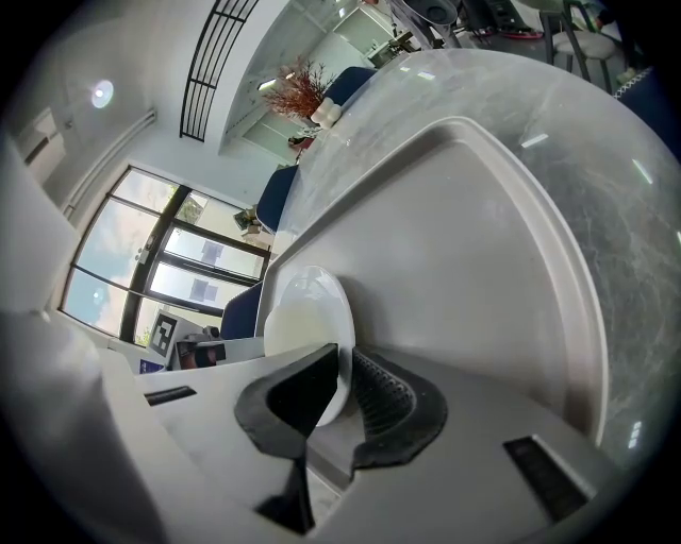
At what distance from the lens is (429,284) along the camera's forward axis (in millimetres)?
92

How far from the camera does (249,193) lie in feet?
11.447

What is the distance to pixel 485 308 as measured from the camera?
6.3 centimetres

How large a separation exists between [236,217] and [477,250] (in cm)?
385.1

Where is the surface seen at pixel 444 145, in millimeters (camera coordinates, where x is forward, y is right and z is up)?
(97, 80, 96)

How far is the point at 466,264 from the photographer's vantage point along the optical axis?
0.250 feet

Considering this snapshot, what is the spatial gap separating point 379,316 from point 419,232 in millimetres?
67

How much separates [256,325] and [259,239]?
3468 millimetres

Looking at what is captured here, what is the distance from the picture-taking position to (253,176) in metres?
3.648

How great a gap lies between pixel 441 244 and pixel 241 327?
54.7 cm

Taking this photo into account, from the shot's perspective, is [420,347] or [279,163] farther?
[279,163]

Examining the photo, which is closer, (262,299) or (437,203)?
(437,203)

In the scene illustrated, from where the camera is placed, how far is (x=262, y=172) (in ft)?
12.614

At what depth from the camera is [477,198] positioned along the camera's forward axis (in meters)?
0.076

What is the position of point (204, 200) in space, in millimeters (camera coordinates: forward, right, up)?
(2947, -3220, 1551)

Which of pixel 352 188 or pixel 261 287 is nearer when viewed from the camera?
pixel 352 188

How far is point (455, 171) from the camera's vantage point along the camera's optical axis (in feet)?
0.293

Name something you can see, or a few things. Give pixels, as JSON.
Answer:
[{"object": "plate", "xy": [303, 308]}]
